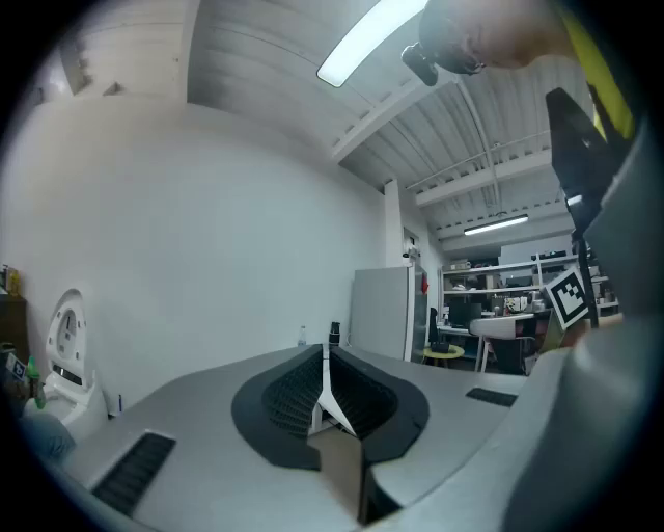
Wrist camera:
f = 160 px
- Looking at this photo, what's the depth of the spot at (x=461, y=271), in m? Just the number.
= 2.690
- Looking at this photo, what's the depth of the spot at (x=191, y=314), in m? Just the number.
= 0.749
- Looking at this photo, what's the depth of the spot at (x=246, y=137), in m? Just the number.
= 1.052
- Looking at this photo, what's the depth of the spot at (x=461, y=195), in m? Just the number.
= 2.109
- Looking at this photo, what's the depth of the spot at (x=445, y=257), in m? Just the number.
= 3.702
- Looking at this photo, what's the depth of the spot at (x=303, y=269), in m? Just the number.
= 1.254
